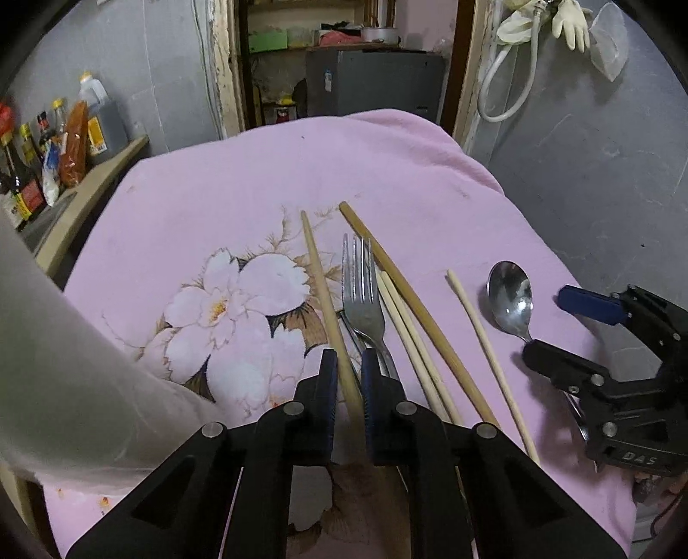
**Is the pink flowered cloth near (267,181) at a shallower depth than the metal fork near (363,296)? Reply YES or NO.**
NO

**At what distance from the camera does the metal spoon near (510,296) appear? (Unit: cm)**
13.8cm

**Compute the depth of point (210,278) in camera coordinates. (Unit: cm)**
16.4cm

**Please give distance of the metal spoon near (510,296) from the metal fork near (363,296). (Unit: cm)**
9.2cm

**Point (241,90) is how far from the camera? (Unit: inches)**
19.9in

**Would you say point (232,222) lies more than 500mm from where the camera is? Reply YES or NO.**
NO

